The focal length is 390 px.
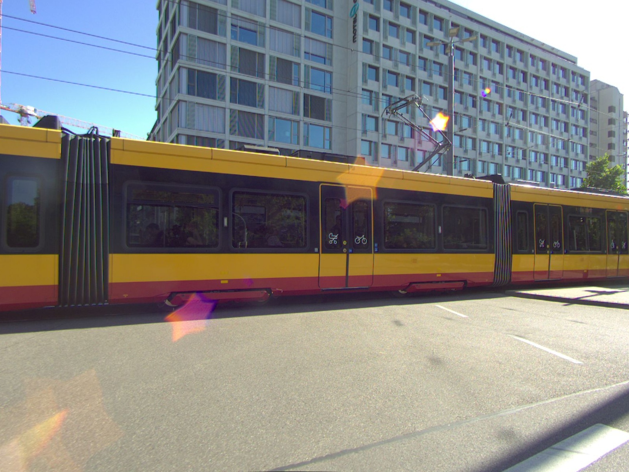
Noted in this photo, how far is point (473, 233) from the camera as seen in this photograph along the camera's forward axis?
11.4 meters

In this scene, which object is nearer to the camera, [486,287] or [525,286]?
[525,286]

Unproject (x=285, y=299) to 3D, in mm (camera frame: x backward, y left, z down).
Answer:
(-9332, 720, 1480)

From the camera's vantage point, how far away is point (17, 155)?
638 centimetres

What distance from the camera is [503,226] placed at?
12.7 meters

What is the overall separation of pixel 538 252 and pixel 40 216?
1358 cm

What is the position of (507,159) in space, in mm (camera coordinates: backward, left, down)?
(-58840, -28400, -10775)

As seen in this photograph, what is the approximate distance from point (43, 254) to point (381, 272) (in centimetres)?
724

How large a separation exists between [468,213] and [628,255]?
880cm

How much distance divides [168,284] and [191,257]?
2.20 ft

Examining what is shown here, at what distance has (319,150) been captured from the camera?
9546mm

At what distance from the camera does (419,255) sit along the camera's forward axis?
10.4 meters

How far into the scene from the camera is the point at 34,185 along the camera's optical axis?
6.48 m

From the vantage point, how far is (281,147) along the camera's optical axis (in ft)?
29.6

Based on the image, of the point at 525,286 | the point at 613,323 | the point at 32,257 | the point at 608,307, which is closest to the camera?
the point at 32,257

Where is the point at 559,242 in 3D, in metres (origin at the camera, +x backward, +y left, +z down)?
(-14.12, -8.63, 0.20)

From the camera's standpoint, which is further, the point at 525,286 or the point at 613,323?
the point at 525,286

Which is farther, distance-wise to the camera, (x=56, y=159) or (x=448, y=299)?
(x=448, y=299)

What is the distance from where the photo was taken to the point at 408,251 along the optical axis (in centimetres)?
1028

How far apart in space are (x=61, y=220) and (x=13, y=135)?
1.55m

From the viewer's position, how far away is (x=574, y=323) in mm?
7478

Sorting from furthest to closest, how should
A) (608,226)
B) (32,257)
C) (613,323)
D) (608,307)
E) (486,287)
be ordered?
1. (608,226)
2. (486,287)
3. (608,307)
4. (613,323)
5. (32,257)

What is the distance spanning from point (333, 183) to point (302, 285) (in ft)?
7.96
